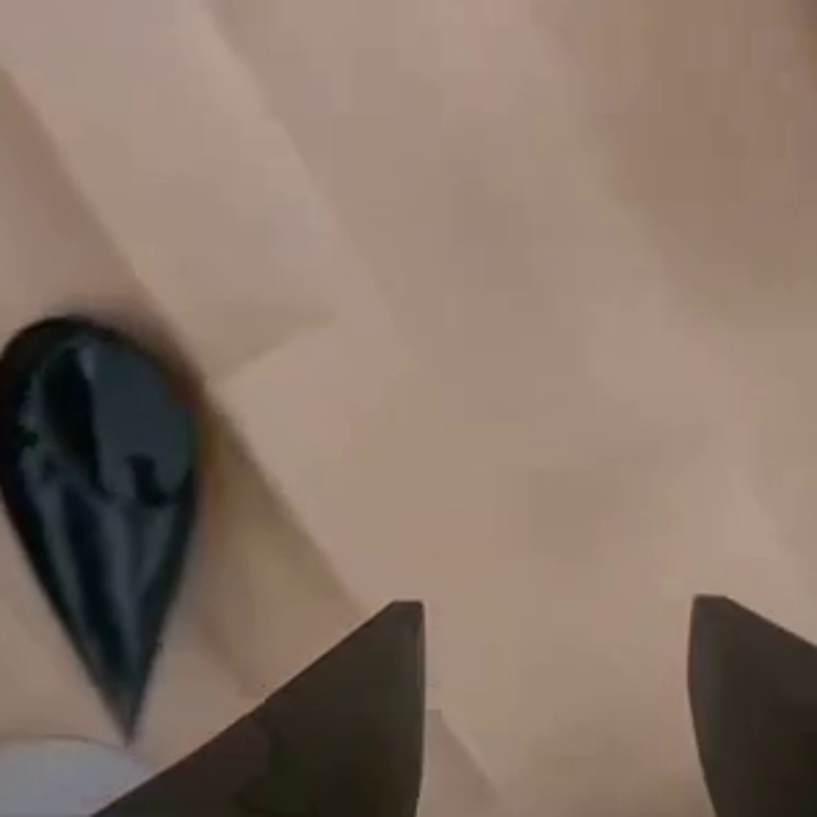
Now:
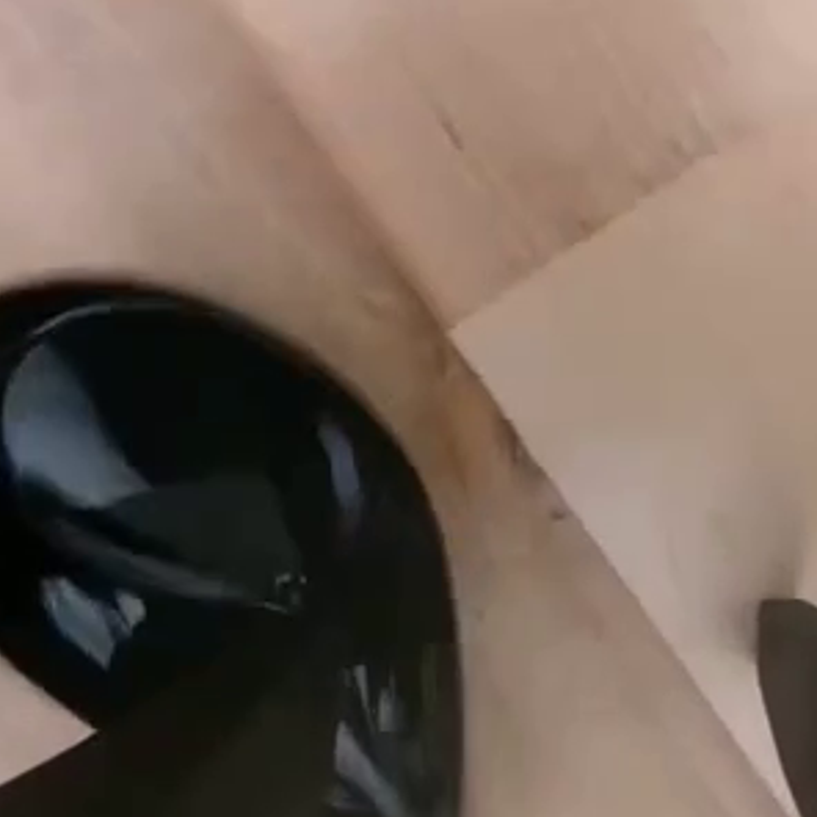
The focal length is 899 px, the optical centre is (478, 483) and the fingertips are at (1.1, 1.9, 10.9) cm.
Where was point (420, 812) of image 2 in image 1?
[143, 606]
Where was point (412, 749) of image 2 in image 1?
[153, 563]
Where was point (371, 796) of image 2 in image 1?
[118, 595]
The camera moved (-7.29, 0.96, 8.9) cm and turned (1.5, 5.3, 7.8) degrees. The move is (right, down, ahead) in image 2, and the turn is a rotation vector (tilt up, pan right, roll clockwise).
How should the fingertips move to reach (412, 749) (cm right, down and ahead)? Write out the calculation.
In image 1: (153, 563)
Lens distortion: small
With the camera's turn undone = (153, 563) rotated by (-1.5, -5.3, -7.8) degrees = (71, 641)
Shift in x = 71 - 412 = -341 px
Pixels from centre = 71 - 478 = -407 px
Depth = (focal length * move right - pixels from centre * move ahead) / shift = (899 * (-7.29) - (-407) * 8.9) / (-341) = (-6553.71 - (-3622.3)) / (-341) = -2931.41 / (-341) = 8.6 cm
Right of the camera = (x - centre x) * depth / focal length = (412 - 478) * 8.6 / 899 = -0.6 cm
Down from the camera = (y - centre y) * depth / focal length = (749 - 483) * 8.6 / 899 = 2.5 cm
Offset = (right, down, depth) - fingertips = (-0.6, 2.5, 8.6) - (1.1, 1.9, 10.9) = (-1.7, 0.6, -2.3) cm
Between the fingers? yes
